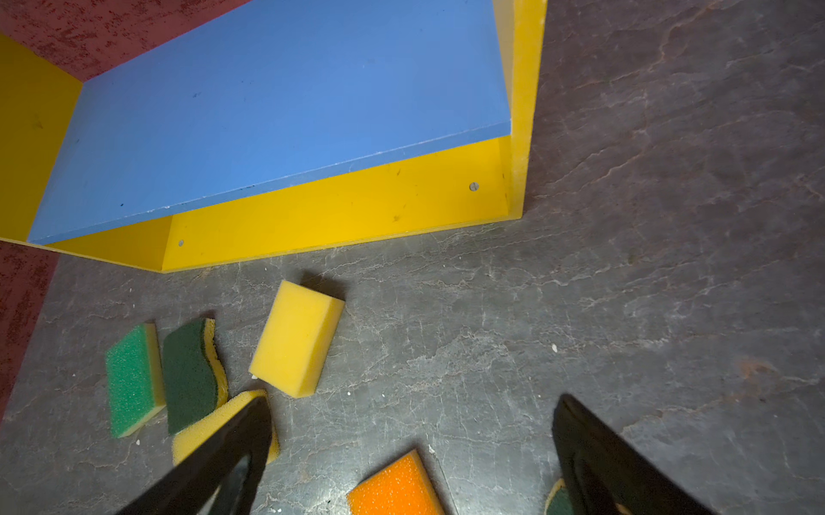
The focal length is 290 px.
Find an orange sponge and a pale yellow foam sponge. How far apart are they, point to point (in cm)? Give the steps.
Orange sponge: at (396, 492), depth ≈ 24.4 cm
Pale yellow foam sponge: at (293, 346), depth ≈ 30.1 cm
Gap in the image plane ≈ 14.7 cm
Depth gap = 30.1 − 24.4 = 5.7 cm
Distance = √(gap in the image plane² + depth gap²) = √(14.7² + 5.7²) = 15.8 cm
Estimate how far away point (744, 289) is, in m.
0.223
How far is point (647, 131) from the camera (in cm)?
27.4
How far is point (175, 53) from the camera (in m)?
0.307
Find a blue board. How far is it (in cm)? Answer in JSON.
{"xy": [302, 92], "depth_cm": 22.6}
